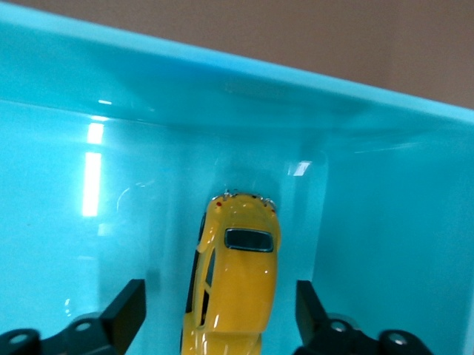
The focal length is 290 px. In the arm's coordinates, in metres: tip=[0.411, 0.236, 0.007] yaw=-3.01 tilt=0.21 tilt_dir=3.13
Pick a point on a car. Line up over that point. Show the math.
Car: at (233, 284)
Where the gripper would land: (221, 289)
Offset right in the picture ≈ 0.005 m
Offset up in the picture ≈ 0.012 m
Picture right, in the arm's axes = (cos(yaw), sin(yaw)) = (cos(-3.01), sin(-3.01)) = (-0.991, -0.131)
Picture up, in the arm's axes = (-sin(yaw), cos(yaw)) = (0.131, -0.991)
Move = offset right × picture right + offset up × picture up = 0.005 × (-0.991, -0.131) + 0.012 × (0.131, -0.991) = (-0.003, -0.013) m
Goal = tip + move = (0.411, 0.236) + (-0.003, -0.013) = (0.408, 0.223) m
Distance to move = √((-0.003)² + (-0.013)²) = 0.013 m
Lined up before the move (within 0.02 m)? 0.013 < 0.02, so yes
